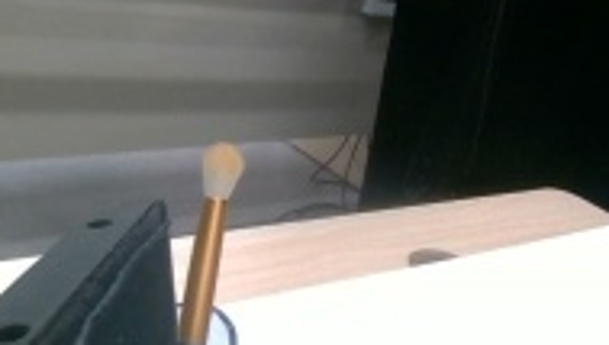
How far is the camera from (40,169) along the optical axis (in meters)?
1.738

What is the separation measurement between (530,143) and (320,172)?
81.1cm

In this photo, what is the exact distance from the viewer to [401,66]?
140.8cm

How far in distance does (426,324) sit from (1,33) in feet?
3.882

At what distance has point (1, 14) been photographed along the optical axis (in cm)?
131.1

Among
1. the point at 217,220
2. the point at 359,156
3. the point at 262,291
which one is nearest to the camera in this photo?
the point at 217,220

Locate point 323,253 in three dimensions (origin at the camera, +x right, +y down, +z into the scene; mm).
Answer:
(14, 55, 470)

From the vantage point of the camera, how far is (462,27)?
1.423 m

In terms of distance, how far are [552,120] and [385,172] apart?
37.4 cm

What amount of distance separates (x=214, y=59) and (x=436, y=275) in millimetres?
1281

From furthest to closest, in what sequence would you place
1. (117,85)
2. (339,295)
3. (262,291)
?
(117,85) → (262,291) → (339,295)

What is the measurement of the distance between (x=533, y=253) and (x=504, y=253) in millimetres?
26

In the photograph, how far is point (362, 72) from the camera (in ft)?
6.359

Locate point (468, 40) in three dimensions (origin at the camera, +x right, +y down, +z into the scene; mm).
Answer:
(345, -276, 1447)

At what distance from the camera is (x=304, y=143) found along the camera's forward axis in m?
2.123

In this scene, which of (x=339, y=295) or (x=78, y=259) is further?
(x=339, y=295)

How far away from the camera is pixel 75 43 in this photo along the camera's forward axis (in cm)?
141.9

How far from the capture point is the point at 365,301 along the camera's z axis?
38.2 cm

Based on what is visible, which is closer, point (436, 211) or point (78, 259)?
point (78, 259)

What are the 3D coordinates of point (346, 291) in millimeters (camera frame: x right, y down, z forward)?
(24, 67, 387)

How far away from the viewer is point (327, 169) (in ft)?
7.141

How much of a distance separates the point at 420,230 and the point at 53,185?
1378mm
